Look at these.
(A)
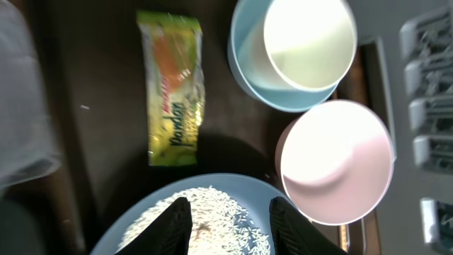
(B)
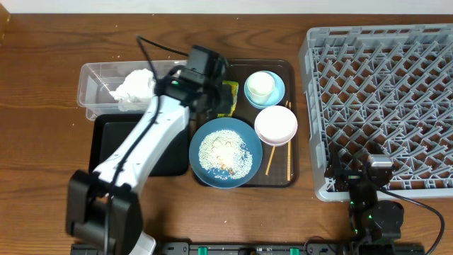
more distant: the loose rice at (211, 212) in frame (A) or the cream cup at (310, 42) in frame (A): the loose rice
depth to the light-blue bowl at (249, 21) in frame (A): 20cm
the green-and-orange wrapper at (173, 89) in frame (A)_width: 5cm
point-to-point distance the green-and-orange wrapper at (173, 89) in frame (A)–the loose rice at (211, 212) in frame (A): 13cm
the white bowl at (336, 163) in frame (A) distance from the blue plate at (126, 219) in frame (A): 23cm
